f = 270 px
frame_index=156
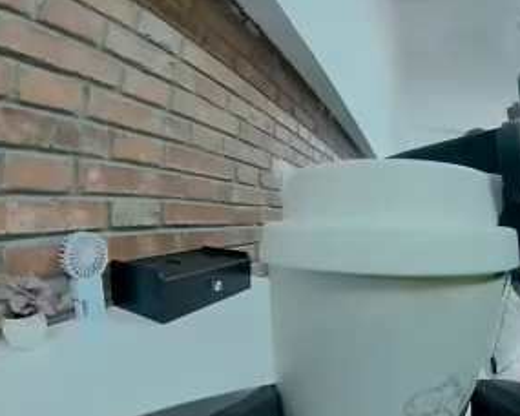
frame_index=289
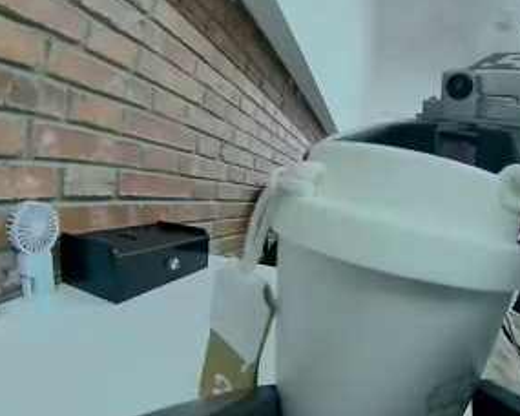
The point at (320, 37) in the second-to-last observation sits 846 millimeters from the camera.
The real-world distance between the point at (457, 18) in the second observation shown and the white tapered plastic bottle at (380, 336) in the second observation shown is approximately 3440 millimeters.
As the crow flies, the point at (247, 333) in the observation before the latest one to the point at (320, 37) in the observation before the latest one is 889 millimeters.
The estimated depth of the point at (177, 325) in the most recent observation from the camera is 354 millimeters.
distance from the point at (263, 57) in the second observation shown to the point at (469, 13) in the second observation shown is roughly 2558 millimeters
